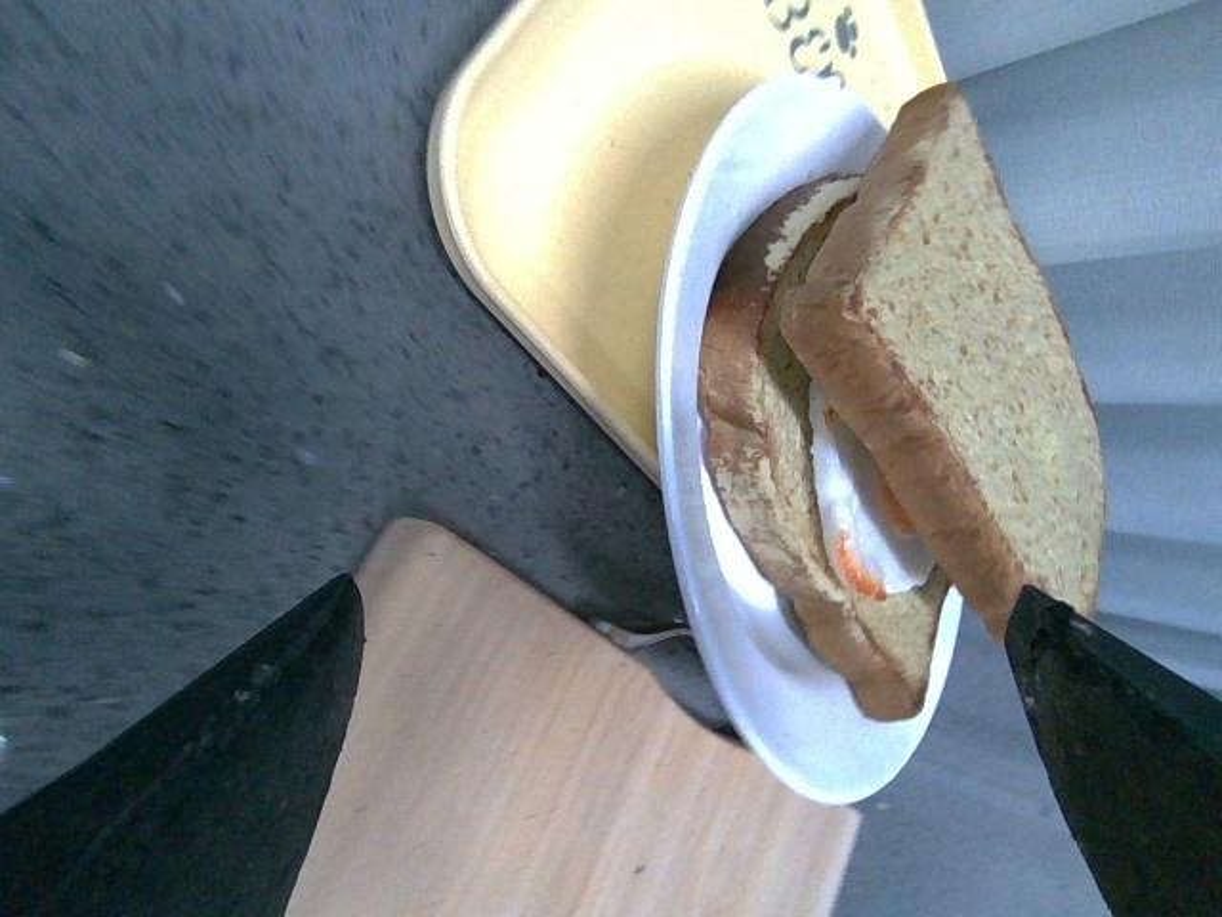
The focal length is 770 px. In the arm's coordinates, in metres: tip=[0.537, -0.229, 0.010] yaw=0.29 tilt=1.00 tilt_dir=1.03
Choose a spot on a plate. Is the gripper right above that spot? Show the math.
Plate: at (795, 132)
Spot straight below the gripper: (384, 578)
Error right in the image ≈ 0.086 m
Error up in the image ≈ 0.113 m
Image right, in the arm's axes = (cos(yaw), sin(yaw)) = (cos(0.29), sin(0.29)) = (0.958, 0.286)
Image up, in the arm's axes = (-sin(yaw), cos(yaw)) = (-0.286, 0.958)
Move = error right × image right + error up × image up = 0.086 × (0.958, 0.286) + 0.113 × (-0.286, 0.958) = (0.050, 0.133) m
Goal = tip + move = (0.537, -0.229) + (0.050, 0.133) = (0.587, -0.096) m
Distance to move = √(0.050² + 0.133²) = 0.142 m
Lined up (within 0.02 m)? 0.142 ≥ 0.02, so no
